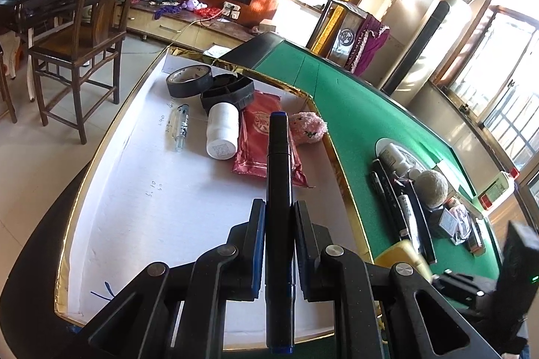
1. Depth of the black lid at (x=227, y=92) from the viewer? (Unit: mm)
It's roughly 248 millimetres from the lens.
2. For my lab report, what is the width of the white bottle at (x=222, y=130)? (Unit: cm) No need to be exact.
Somewhere near 3 centimetres.
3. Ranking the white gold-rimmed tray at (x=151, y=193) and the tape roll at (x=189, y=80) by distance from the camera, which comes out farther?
The tape roll is the farther one.
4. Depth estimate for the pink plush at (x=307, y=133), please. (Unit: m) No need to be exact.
Approximately 0.29 metres.
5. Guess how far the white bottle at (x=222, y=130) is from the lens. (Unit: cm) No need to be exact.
It's 22 centimetres away.
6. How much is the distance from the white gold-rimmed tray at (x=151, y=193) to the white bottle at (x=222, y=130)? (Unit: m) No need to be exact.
About 0.09 metres apart.
